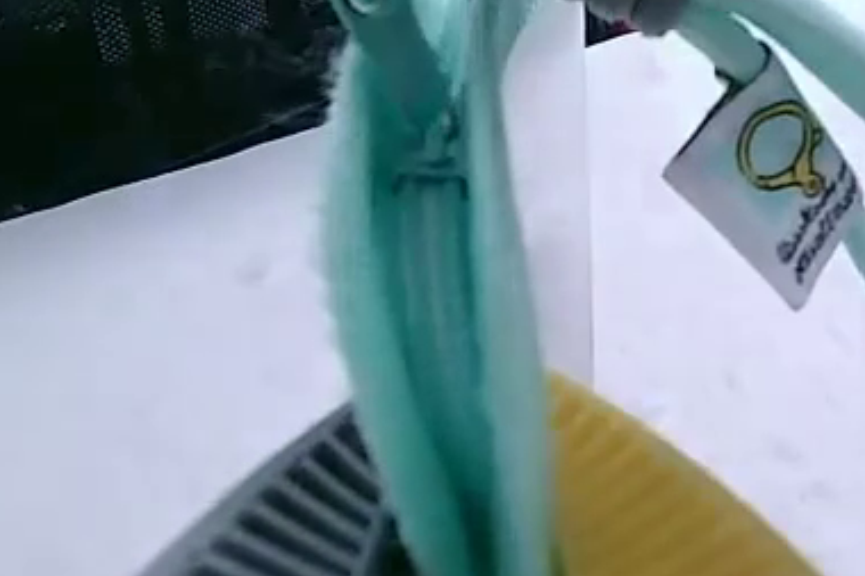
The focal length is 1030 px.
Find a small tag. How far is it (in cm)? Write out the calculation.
Location: (763, 169)
Edge pixels: (727, 238), (829, 137)
Span in pixels = sqrt((829 - 727)**2 + (238 - 137)**2) = 144 px
True span ~ 2.2 cm
Depth = focal length * true span / span in pixels = 1030 * 2.2 / 144 = 15.7 cm
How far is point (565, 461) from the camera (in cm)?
11.6
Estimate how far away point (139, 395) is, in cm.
37.6
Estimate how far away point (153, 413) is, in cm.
36.8
